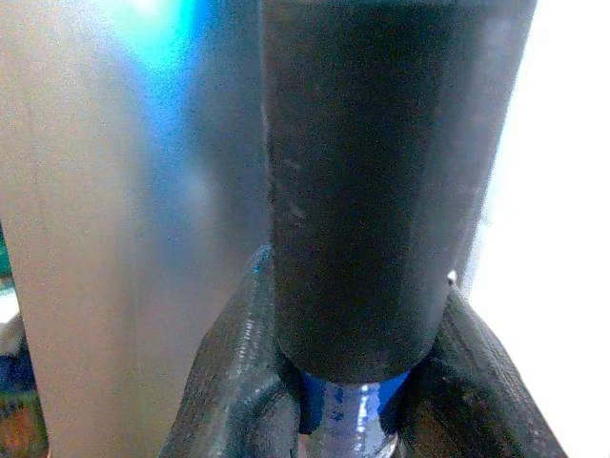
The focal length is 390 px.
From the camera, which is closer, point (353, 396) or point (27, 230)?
point (353, 396)

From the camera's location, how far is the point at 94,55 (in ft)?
1.252

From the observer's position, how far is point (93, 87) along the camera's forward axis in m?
0.395

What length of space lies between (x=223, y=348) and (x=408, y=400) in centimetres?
3.5

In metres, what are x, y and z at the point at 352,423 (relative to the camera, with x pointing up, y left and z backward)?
(-0.034, -0.008, -0.067)

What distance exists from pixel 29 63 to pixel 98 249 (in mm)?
211

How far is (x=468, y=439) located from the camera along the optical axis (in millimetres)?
58

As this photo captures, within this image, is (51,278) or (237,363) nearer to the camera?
(237,363)

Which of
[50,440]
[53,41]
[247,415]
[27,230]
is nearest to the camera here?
[247,415]

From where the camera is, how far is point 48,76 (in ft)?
1.271

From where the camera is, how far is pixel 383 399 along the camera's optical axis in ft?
0.214

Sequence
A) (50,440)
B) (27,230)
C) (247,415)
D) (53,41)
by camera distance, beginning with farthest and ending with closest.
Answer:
(50,440) > (27,230) > (53,41) > (247,415)

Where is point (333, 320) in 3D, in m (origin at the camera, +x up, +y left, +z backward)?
(-0.014, -0.004, -0.056)

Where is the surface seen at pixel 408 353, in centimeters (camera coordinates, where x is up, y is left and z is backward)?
(-2.1, -1.7, -6.2)

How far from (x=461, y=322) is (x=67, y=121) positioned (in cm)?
46.1

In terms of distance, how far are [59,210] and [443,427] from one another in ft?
1.625

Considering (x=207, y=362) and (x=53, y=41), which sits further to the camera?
(x=53, y=41)

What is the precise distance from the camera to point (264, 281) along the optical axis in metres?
0.071

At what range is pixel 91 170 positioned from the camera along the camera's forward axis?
433mm

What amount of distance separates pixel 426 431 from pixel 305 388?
0.072 feet

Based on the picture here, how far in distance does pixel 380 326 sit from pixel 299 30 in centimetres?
4.5

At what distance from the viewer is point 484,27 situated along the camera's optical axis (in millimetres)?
52

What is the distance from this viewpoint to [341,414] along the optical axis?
0.216ft
